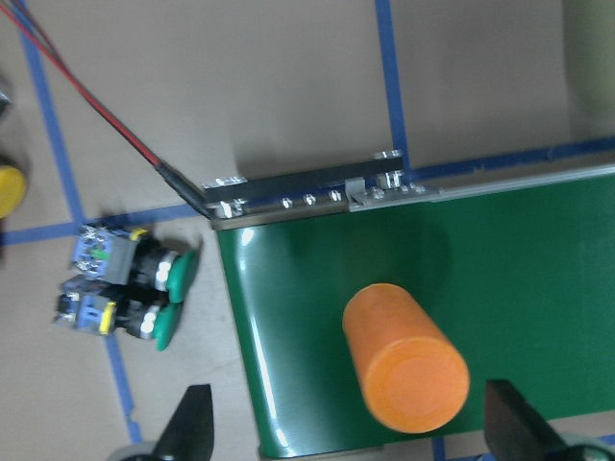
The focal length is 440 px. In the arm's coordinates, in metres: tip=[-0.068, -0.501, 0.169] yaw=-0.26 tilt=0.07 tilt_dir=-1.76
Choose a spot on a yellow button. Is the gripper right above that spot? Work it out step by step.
Yellow button: at (12, 178)
Where the gripper would land: (330, 296)
Gap right in the image ≈ -0.214 m
Gap up in the image ≈ 0.069 m
Image right, in the arm's axes = (cos(yaw), sin(yaw)) = (cos(-0.26), sin(-0.26)) = (0.966, -0.257)
Image up, in the arm's axes = (-sin(yaw), cos(yaw)) = (0.257, 0.966)
Move = gap right × image right + gap up × image up = -0.214 × (0.966, -0.257) + 0.069 × (0.257, 0.966) = (-0.189, 0.122) m
Goal = tip + move = (-0.068, -0.501) + (-0.189, 0.122) = (-0.257, -0.379) m
Distance to move = √((-0.189)² + 0.122²) = 0.225 m
Lined up (within 0.02 m)? 0.225 ≥ 0.02, so no
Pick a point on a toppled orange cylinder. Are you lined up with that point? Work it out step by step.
Toppled orange cylinder: at (413, 375)
Where the gripper would land: (330, 296)
Gap right in the image ≈ 0.035 m
Gap up in the image ≈ -0.014 m
Image right, in the arm's axes = (cos(yaw), sin(yaw)) = (cos(-0.26), sin(-0.26)) = (0.966, -0.257)
Image up, in the arm's axes = (-sin(yaw), cos(yaw)) = (0.257, 0.966)
Move = gap right × image right + gap up × image up = 0.035 × (0.966, -0.257) + (-0.014) × (0.257, 0.966) = (0.030, -0.023) m
Goal = tip + move = (-0.068, -0.501) + (0.030, -0.023) = (-0.038, -0.524) m
Distance to move = √(0.030² + (-0.023)²) = 0.038 m
Lined up (within 0.02 m)? 0.038 ≥ 0.02, so no
